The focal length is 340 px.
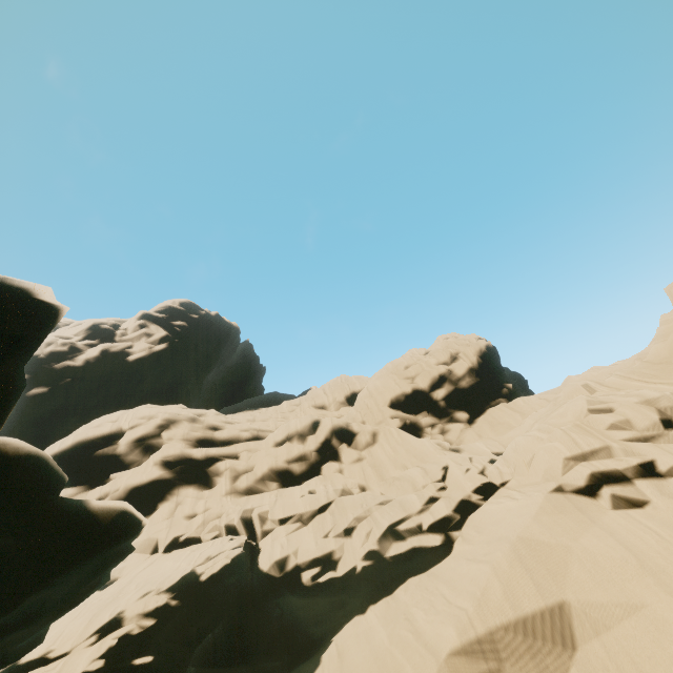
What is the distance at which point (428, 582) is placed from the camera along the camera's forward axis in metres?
13.1

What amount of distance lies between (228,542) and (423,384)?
19.0m

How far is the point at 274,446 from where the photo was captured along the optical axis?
1053 inches

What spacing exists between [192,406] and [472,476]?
5012 cm

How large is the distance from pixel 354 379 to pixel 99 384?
32203 mm

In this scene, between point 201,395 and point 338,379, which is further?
point 201,395

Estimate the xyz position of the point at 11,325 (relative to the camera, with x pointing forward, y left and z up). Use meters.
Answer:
(5.30, 5.13, 0.17)

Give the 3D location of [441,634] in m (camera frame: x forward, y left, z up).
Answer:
(10.02, -3.12, -8.88)

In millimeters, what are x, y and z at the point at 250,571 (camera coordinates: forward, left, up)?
(17203, 4381, -12015)

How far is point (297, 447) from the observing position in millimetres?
25281

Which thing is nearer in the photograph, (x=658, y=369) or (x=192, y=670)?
(x=192, y=670)

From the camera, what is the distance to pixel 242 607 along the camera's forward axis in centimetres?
1633

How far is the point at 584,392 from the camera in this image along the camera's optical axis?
1831 cm

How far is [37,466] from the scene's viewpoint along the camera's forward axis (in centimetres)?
595

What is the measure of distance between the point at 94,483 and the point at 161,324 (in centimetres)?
3269

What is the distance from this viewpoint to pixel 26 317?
545 cm

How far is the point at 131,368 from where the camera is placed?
44781 mm

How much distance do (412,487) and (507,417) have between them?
12.2m

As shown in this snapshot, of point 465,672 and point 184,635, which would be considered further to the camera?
point 184,635

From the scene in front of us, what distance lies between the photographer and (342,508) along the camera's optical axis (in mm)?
17703

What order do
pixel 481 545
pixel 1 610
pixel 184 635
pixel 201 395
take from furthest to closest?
pixel 201 395, pixel 184 635, pixel 481 545, pixel 1 610

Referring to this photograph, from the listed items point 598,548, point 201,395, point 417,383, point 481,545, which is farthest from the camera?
point 201,395

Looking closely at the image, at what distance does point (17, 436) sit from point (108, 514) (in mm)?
45868
